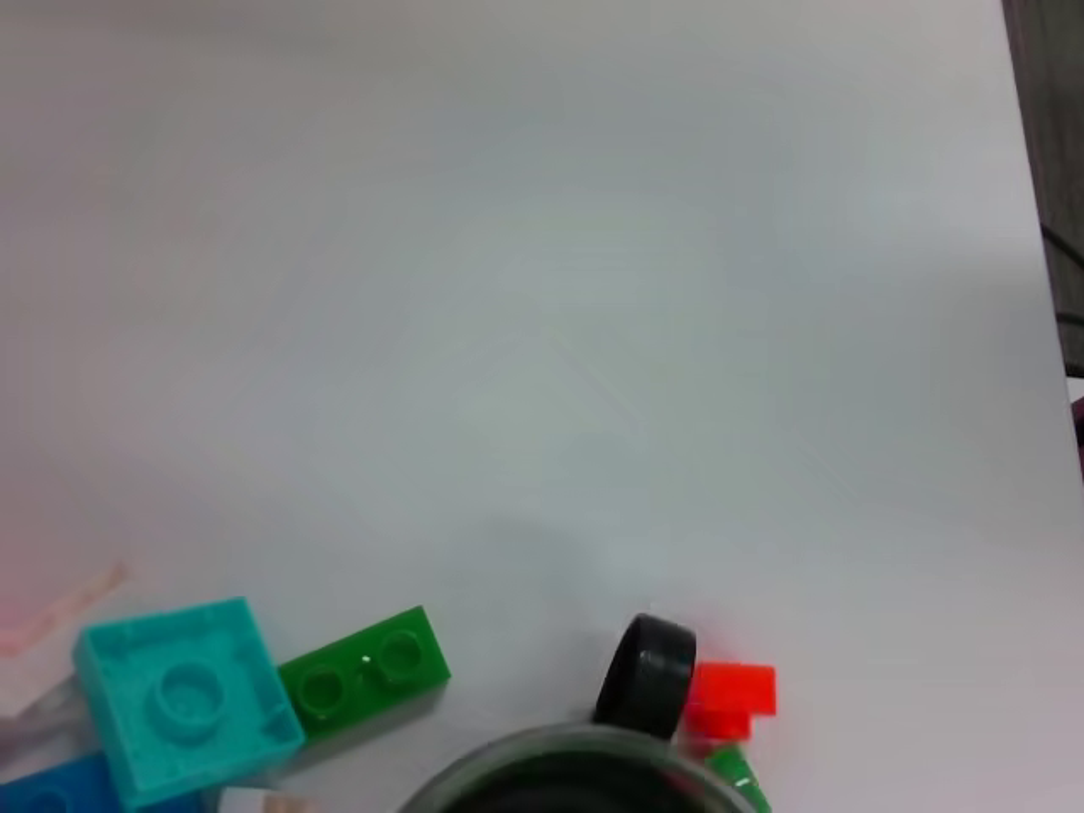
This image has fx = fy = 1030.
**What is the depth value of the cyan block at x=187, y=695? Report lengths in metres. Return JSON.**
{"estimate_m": 0.190}

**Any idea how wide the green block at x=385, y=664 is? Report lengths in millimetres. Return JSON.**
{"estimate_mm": 16}

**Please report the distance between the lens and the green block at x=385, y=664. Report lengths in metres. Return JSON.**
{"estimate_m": 0.201}

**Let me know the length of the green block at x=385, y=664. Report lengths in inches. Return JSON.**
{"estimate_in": 1.2}

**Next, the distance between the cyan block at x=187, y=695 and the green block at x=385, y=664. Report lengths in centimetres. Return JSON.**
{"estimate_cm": 3.6}

